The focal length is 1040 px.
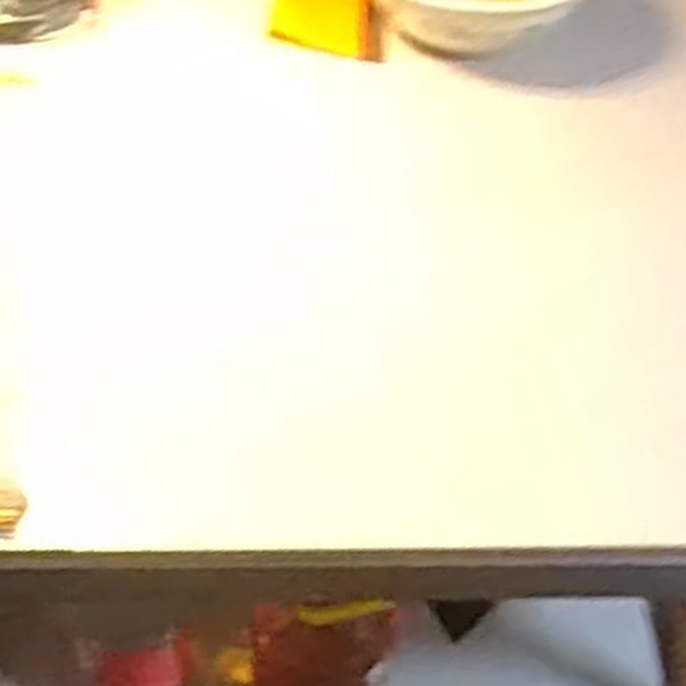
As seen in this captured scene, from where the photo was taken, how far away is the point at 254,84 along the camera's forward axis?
1.08 meters

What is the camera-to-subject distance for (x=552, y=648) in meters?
1.34

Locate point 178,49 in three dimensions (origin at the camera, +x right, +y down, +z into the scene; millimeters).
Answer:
(-173, -306, 1088)

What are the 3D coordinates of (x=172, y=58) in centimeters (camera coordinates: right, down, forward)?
(-17.7, -29.4, 107.9)

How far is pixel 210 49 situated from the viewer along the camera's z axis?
3.580 feet

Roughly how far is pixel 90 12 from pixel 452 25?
0.39m

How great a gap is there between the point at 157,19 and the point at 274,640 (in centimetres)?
68.4

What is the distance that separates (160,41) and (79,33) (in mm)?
87

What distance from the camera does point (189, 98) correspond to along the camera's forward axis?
3.489ft

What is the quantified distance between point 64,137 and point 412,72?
361 mm

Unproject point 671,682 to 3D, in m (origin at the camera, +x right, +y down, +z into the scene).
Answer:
(0.407, 0.423, 1.325)

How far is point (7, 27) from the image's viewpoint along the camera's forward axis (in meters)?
1.07

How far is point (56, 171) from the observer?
1.00 m

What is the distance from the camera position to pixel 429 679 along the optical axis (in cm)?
131.6

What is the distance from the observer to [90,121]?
3.366 feet

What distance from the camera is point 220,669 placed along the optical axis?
4.076ft
